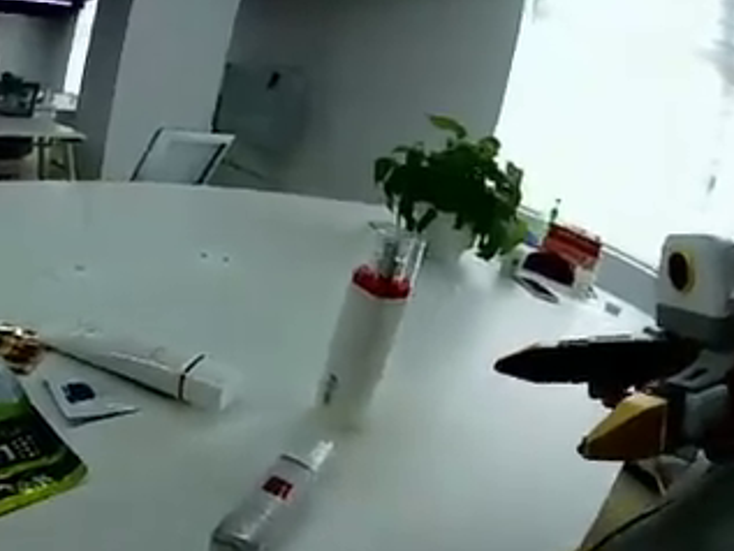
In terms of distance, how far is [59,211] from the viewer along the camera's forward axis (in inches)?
28.95

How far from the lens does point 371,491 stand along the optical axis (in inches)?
13.02

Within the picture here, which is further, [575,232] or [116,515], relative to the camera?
[575,232]

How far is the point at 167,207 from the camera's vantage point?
3.088 feet

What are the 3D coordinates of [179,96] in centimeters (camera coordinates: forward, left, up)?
(281.4, 112.6, 118.1)

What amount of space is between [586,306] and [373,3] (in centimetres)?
260.1

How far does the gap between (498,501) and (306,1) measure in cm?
378.4

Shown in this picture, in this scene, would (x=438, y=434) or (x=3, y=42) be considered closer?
(x=438, y=434)

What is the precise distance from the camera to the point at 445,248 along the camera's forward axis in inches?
46.06

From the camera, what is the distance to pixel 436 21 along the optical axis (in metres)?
2.768

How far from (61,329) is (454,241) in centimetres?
92.8

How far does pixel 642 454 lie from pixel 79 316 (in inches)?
18.96

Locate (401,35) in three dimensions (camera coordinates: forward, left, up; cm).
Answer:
(291.6, -29.4, 155.1)

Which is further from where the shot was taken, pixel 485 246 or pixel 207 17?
pixel 207 17

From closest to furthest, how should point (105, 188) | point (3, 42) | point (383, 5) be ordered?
point (105, 188), point (383, 5), point (3, 42)

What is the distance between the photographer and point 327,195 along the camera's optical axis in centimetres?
331.9

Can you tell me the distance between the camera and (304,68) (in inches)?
132.81

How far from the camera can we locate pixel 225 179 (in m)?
3.894

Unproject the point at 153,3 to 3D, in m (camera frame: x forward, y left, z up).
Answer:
(2.414, 1.148, 1.690)

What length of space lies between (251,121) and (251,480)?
372.1 centimetres

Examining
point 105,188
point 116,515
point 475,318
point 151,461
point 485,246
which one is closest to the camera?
point 116,515

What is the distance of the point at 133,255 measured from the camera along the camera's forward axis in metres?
0.630

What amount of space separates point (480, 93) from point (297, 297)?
2406 mm
